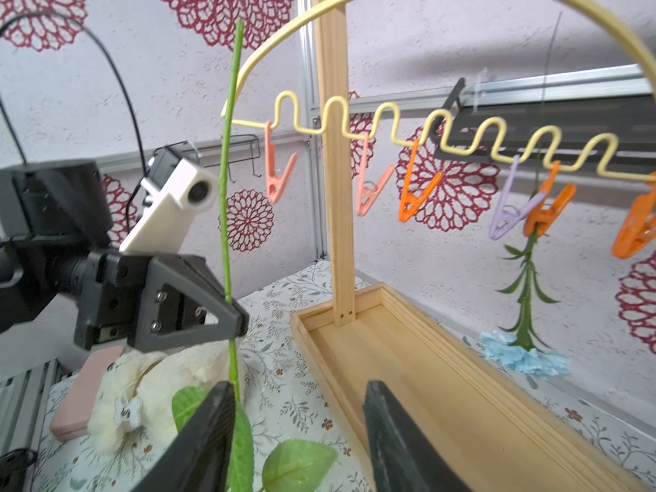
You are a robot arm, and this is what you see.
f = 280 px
Q: Find the distance between pixel (x=92, y=142) and the camera.
A: 49.4 cm.
Q: Determine the distance from pixel (x=77, y=258) to pixel (x=395, y=59).
A: Close to 61.8 cm.
Q: Which is the more faraway one, pixel (x=77, y=258) or pixel (x=116, y=137)?
A: Pixel (x=116, y=137) is the more distant one.
